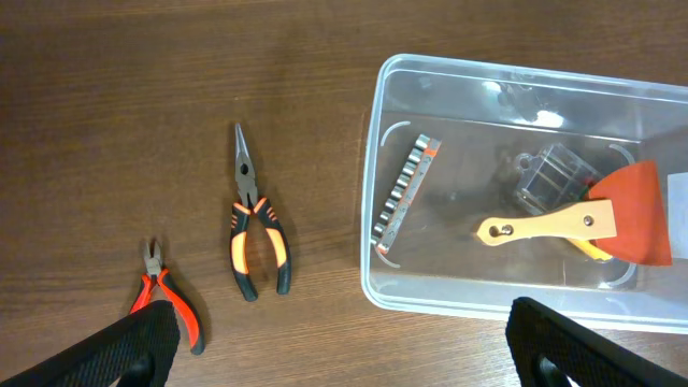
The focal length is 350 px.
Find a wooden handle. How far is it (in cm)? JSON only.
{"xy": [582, 221], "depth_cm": 31.2}
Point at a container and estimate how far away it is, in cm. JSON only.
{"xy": [507, 114], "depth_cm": 34.9}
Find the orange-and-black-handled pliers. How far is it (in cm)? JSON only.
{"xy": [254, 203], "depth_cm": 32.6}
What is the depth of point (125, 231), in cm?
32.9
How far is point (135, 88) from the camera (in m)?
0.343
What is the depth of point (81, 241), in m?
0.325
